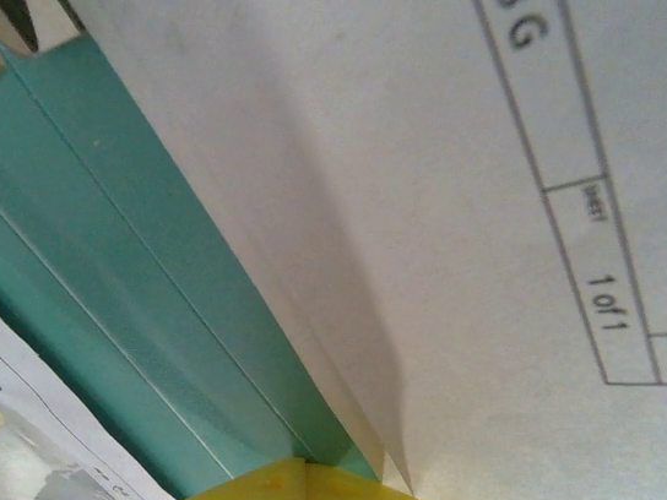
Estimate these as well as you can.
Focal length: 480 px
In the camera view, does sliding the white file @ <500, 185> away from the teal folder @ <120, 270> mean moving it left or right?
right
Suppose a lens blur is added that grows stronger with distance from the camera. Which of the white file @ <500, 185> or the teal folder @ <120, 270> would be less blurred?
the white file
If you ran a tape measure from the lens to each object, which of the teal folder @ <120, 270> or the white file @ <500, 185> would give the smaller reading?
the white file
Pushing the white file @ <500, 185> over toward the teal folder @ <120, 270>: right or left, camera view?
left
